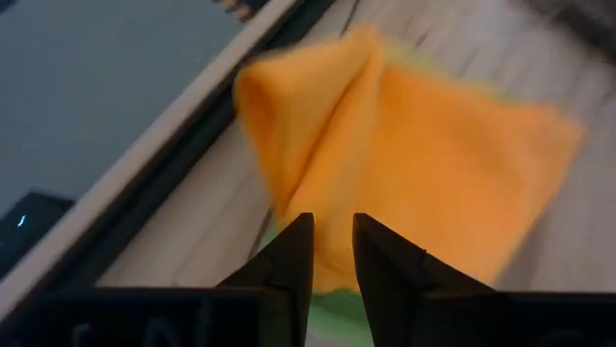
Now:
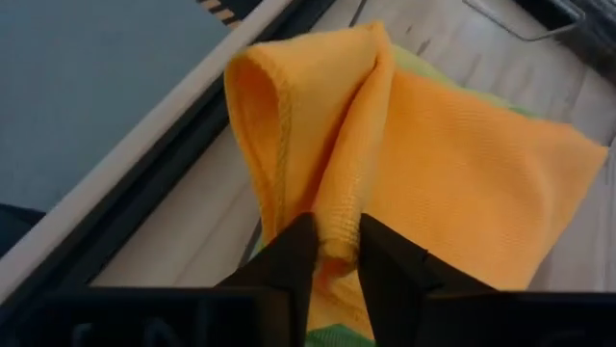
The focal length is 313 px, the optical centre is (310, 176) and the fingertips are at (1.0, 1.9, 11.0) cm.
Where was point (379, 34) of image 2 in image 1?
[369, 39]
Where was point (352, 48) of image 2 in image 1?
[339, 59]
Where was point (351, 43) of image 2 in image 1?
[338, 55]
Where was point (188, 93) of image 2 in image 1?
[197, 94]
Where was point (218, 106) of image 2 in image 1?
[226, 102]
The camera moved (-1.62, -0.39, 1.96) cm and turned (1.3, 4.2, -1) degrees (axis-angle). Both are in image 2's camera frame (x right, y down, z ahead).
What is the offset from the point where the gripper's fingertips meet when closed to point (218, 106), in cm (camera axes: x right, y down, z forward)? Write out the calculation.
In image 1: (226, 102)
Lens distortion: small
Corrected for the turn = (226, 102) rotated by (-1.3, -4.2, 1) degrees = (203, 106)
Disparity in x = 203 − 218 = -15 px
Pixels from centre = 203 − 310 = -107 px
Depth = (focal length × move right − pixels from centre × move ahead) / disparity = (313 × (-1.62) − (-107) × 1.96) / (-15) = (-507.06 − (-209.72)) / (-15) = -297.34 / (-15) = 19.8 cm
Right of the camera = (x − centre x) × depth / focal length = (218 − 310) × 19.8 / 313 = -5.8 cm
Down from the camera = (y − centre y) × depth / focal length = (106 − 176) × 19.8 / 313 = -4.4 cm
Offset = (right, down, depth) − fingertips = (-5.8, -4.4, 19.8) − (1.0, 1.9, 11.0) = (-6.8, -6.3, 8.8) cm
If I closed now, would that point be between the fingertips? no
